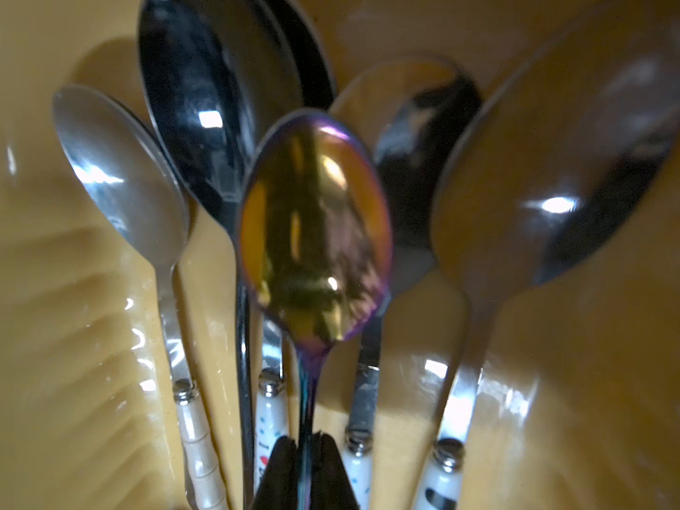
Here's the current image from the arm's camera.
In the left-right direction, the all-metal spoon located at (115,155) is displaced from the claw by 4.7 centimeters left.
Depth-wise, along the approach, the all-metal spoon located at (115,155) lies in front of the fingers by 2.1 centimeters.
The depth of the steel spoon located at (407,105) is 5.9 centimeters.
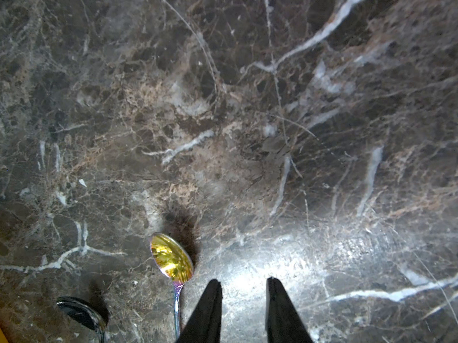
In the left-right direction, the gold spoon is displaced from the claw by 5.3 centimeters left.
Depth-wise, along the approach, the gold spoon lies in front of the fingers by 4.2 centimeters.
